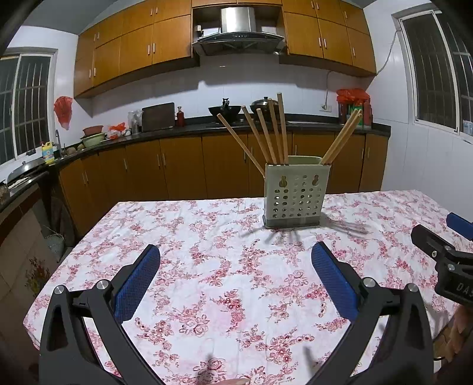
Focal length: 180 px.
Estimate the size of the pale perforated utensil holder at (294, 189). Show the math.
Real span ≈ 15.6 cm
Edges: (295, 227), (298, 156)
Span in the image = √((298 − 295)² + (227 − 156)²) = 71 px
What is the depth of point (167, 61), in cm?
134.3
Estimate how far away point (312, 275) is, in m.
0.26
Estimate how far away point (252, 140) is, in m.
1.46
